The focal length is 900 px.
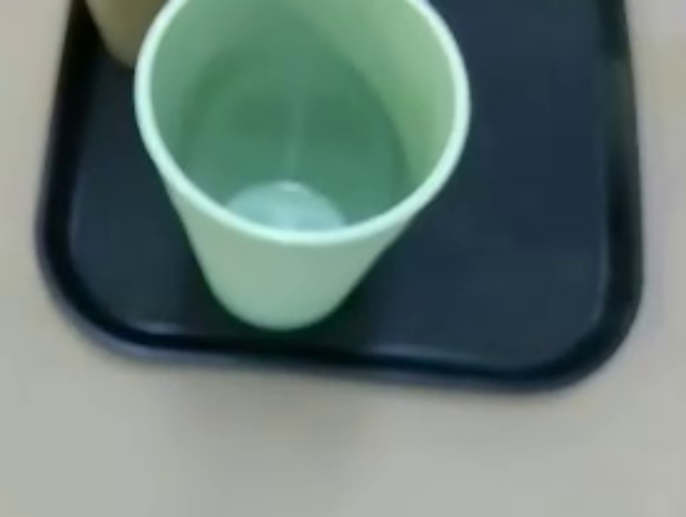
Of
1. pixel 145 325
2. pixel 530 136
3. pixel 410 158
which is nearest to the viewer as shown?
pixel 410 158

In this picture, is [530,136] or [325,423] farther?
[530,136]

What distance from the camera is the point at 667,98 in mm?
431

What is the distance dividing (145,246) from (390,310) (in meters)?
0.107

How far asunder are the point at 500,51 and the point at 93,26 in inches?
7.46

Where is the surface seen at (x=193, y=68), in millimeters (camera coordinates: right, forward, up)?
(-43, 267, 57)

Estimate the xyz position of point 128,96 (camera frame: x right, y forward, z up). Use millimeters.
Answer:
(-94, 399, 74)

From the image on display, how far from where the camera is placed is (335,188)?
37.5 centimetres

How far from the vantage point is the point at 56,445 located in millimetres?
357

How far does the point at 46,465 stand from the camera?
0.354 meters

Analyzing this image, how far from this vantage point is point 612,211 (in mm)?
408

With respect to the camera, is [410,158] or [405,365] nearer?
[410,158]

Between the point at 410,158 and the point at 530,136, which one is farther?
the point at 530,136

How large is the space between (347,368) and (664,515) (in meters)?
0.157

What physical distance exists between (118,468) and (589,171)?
249mm

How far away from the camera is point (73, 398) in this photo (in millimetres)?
363

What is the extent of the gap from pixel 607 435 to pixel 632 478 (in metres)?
0.022

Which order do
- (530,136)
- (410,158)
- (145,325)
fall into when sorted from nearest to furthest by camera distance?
(410,158), (145,325), (530,136)

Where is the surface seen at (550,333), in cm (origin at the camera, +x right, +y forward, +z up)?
(9.1, 39.1, -3.1)

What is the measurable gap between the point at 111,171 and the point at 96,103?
0.034 m

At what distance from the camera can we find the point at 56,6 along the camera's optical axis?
0.411m

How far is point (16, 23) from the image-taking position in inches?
16.00

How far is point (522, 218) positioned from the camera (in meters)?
0.404
